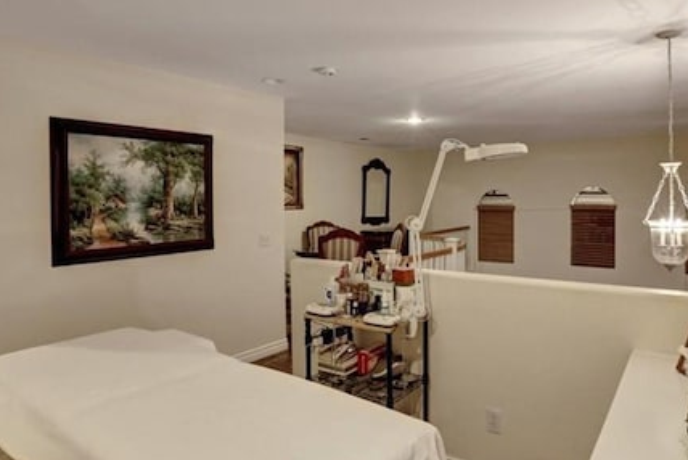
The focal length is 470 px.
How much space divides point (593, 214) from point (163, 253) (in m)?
5.59

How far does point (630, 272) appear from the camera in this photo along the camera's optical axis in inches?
239

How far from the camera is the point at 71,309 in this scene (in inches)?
116

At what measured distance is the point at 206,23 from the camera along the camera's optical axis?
2329mm

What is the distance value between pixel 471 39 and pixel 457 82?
36.2 inches

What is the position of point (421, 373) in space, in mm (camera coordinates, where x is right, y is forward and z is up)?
(429, 2564, -770)

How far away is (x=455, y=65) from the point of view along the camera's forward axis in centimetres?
288

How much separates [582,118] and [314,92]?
9.37ft

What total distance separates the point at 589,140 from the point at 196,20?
573 cm

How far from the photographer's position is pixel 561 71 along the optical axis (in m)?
2.96

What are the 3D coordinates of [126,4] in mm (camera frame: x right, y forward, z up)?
(-959, 2123, 1007)

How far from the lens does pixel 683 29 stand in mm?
2164

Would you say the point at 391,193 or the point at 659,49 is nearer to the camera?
the point at 659,49

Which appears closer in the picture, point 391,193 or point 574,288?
point 574,288

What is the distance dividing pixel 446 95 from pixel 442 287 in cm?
191

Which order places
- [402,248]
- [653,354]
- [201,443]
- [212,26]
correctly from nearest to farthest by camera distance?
[201,443] → [653,354] → [212,26] → [402,248]

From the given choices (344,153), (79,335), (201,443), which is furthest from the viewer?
(344,153)

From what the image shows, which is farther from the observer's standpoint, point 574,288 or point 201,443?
point 574,288

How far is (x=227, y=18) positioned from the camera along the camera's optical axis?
2.26m

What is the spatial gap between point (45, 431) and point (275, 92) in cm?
278

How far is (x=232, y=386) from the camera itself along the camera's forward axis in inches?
71.1

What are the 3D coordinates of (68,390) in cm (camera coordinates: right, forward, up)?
(-97, 180, -56)

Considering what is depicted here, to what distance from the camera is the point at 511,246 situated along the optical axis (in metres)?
7.11
